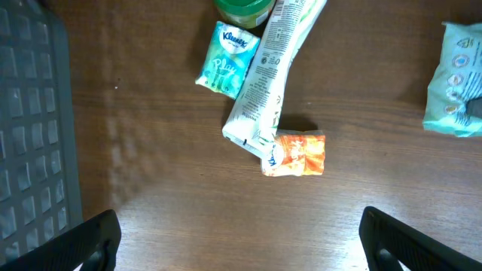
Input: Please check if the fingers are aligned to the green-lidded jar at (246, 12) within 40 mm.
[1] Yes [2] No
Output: 2
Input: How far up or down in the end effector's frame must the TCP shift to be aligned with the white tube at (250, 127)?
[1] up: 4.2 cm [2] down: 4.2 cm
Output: 2
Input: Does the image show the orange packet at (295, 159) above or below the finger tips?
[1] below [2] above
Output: 2
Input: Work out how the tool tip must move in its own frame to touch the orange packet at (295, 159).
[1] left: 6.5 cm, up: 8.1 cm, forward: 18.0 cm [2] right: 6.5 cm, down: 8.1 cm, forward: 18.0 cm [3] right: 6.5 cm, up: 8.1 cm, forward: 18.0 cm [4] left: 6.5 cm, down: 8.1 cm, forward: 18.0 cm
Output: 2
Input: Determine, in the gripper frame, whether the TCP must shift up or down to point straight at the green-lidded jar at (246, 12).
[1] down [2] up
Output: 2
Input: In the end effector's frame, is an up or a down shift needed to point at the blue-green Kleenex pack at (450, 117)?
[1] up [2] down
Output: 2
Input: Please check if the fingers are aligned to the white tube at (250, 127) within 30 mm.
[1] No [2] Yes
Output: 1
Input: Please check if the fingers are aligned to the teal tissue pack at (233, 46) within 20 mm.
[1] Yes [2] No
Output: 2
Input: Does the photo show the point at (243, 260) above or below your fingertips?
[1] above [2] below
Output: 2
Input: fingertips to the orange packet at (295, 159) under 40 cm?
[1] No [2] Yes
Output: 2
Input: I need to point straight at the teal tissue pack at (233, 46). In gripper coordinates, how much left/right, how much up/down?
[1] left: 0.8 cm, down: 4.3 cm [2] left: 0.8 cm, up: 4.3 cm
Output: 2
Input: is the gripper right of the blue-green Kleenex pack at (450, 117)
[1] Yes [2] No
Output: 2
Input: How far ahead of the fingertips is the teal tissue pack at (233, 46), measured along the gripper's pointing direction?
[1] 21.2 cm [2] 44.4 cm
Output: 1
